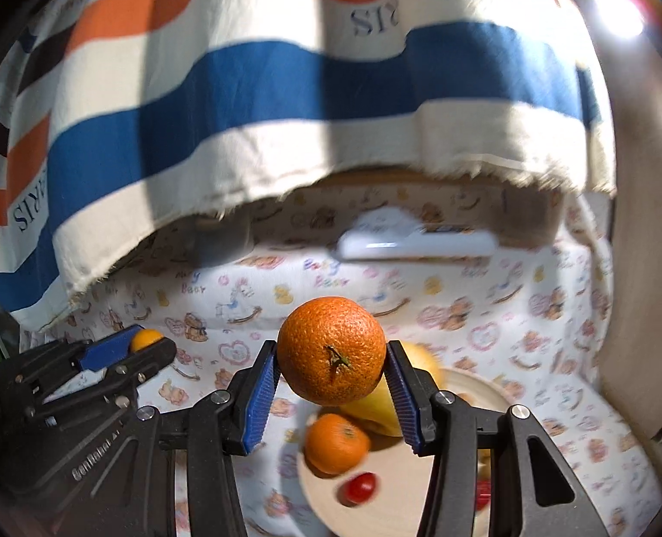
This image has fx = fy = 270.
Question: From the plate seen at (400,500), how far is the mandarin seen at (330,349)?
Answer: 15.4 centimetres

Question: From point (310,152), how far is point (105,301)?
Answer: 30.1 centimetres

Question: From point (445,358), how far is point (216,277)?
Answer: 24.4 centimetres

